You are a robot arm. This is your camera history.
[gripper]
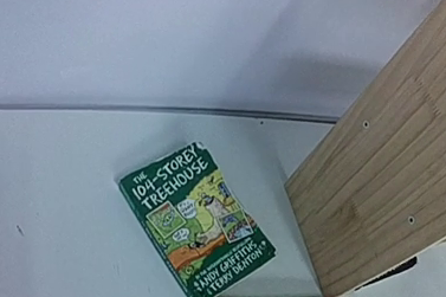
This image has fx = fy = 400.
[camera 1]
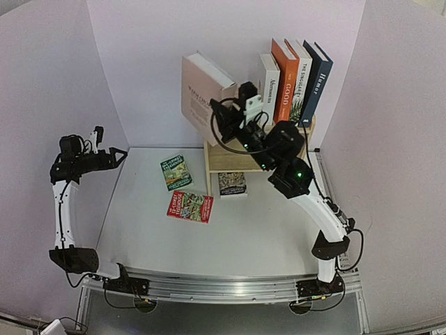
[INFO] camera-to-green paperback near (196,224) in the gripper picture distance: 52 cm
